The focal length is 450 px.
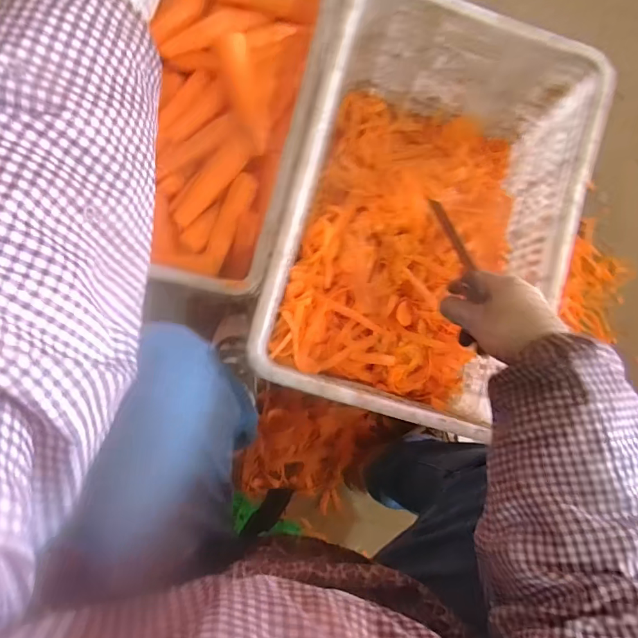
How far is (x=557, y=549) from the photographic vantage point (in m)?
0.28

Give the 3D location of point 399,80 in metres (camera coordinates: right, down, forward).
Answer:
(0.122, -0.357, 0.676)

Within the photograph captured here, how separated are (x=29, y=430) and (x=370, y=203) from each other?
0.55 m

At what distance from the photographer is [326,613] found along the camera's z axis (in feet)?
0.76

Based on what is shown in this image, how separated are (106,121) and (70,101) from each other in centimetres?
1.9

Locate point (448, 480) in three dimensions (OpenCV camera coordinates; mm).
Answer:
(130, 163, 441)

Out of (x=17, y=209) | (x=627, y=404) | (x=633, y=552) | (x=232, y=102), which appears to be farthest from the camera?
(x=232, y=102)

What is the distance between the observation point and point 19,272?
209mm

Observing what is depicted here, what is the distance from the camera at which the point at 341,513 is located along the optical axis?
2.519 feet

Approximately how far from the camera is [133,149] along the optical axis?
0.878 ft

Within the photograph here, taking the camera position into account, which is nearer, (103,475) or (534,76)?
(103,475)

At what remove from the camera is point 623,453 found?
29.0 cm

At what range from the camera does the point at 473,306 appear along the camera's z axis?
0.39m

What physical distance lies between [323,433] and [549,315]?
0.46 meters

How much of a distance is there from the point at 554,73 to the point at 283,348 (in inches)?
20.05

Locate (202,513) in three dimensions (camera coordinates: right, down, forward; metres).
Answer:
(-0.093, 0.156, 0.356)

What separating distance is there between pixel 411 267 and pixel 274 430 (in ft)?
1.12

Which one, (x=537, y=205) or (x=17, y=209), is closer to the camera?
(x=17, y=209)

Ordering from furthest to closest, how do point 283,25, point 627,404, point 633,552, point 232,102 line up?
point 283,25 > point 232,102 > point 627,404 > point 633,552

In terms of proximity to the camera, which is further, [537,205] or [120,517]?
[537,205]

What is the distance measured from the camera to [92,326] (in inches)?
9.44

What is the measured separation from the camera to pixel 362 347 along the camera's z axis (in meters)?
0.68

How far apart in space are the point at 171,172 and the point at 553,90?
0.53m
